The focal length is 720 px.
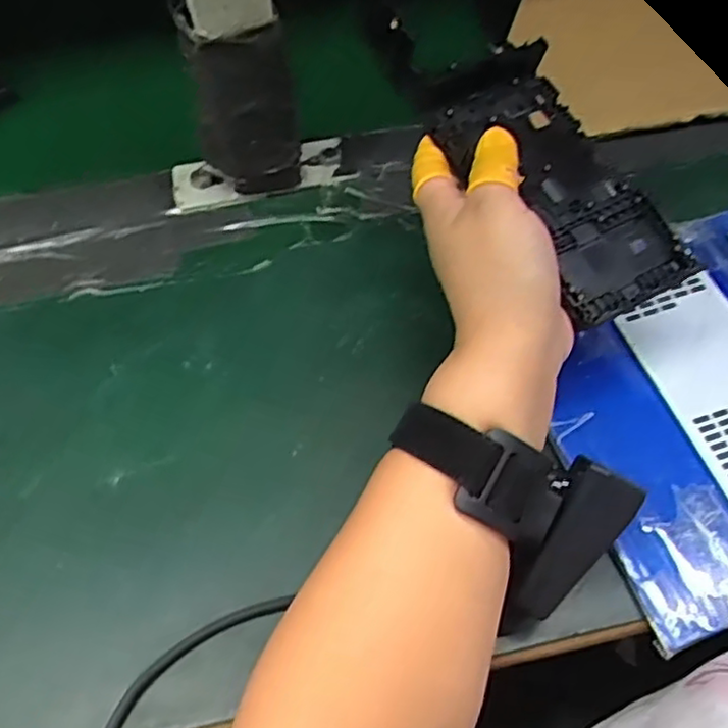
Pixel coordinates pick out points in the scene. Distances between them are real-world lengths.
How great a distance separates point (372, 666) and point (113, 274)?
0.291 m

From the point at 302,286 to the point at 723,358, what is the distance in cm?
23.7

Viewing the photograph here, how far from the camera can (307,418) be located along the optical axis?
392 millimetres

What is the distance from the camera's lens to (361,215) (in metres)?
0.469

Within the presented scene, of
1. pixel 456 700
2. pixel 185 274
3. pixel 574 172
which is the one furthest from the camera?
pixel 185 274

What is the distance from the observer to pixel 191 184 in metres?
0.480

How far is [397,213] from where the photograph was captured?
0.464 metres

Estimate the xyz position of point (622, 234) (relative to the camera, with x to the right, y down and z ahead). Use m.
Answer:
(0.126, -0.063, 0.353)

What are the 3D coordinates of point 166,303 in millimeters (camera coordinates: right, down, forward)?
(-117, -36, 430)

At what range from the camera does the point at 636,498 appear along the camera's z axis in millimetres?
309

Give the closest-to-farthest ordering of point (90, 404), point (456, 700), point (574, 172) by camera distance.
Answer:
point (456, 700) → point (574, 172) → point (90, 404)

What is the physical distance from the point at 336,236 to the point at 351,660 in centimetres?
27.5

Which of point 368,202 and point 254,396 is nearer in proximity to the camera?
point 254,396

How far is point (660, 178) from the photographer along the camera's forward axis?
46.9 centimetres

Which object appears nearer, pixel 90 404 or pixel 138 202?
pixel 90 404

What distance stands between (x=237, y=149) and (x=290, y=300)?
0.096m

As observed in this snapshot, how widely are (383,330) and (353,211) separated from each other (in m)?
0.098

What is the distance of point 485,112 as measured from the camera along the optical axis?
0.373 m

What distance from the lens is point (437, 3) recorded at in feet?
1.485

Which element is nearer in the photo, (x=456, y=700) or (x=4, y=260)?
(x=456, y=700)

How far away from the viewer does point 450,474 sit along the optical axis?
0.913 ft

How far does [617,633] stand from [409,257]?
0.782 ft

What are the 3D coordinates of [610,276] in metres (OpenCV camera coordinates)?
(0.116, -0.041, 0.342)
